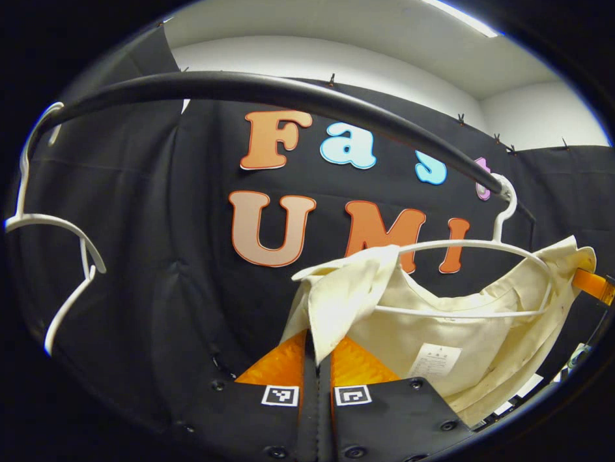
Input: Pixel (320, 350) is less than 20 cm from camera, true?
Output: Yes
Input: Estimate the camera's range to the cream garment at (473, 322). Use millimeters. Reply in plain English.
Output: Relative to the camera, the cream garment at (473, 322) sits at a depth of 187 mm.
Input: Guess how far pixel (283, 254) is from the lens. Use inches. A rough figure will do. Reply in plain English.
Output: Seen from the camera, pixel (283, 254) lies at a depth of 33 in.
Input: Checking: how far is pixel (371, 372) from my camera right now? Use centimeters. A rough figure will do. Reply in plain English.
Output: Looking through the camera, pixel (371, 372) is about 8 cm away.
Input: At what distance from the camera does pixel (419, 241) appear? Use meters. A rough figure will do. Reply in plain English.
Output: The camera is separated from pixel (419, 241) by 0.86 m.
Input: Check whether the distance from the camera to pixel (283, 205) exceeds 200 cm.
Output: No
